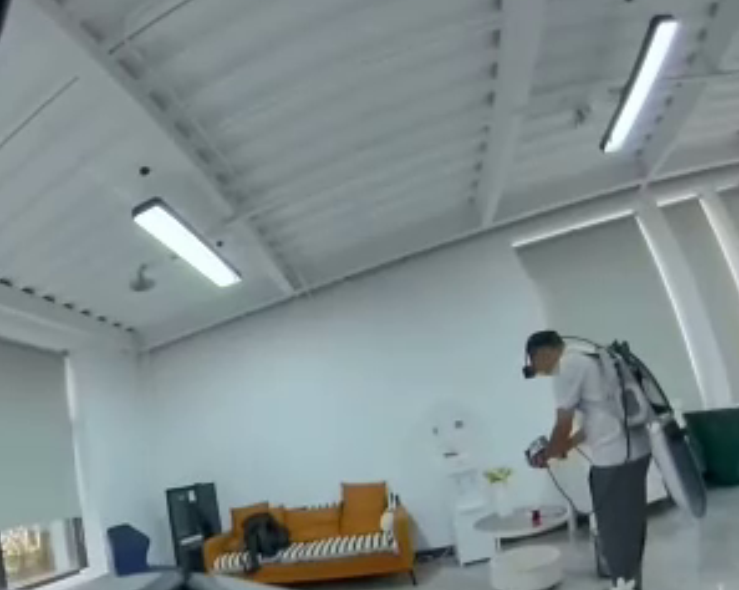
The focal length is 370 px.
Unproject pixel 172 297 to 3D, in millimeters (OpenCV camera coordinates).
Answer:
(-1873, -45, 3378)

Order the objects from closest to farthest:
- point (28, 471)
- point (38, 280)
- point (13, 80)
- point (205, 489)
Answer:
1. point (13, 80)
2. point (28, 471)
3. point (38, 280)
4. point (205, 489)

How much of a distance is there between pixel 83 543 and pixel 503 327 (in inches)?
172.08

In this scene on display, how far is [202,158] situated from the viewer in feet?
7.007

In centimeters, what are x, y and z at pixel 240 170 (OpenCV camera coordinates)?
(-76.6, -83.0, 236.9)

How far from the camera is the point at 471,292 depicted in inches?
151.55

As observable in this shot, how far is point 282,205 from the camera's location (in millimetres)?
2768

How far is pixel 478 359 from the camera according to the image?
11.841 ft

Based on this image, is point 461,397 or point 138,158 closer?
point 138,158

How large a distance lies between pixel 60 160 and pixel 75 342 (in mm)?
2081

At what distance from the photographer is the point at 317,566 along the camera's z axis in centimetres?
241.5

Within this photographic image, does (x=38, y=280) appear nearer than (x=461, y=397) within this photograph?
Yes

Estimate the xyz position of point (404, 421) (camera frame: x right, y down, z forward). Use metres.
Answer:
(0.359, 1.112, 3.437)

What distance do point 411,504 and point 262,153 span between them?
3.013 meters

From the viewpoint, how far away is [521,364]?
357.3 centimetres

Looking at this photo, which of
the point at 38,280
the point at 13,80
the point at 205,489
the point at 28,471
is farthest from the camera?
the point at 205,489

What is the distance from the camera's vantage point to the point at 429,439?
3.364 meters

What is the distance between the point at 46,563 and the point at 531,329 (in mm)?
4779

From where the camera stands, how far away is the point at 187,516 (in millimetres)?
2815

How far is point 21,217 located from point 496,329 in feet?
12.789

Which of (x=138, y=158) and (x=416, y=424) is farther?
(x=416, y=424)

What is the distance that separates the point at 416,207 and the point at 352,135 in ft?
3.971

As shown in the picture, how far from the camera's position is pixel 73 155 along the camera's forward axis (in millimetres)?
1624
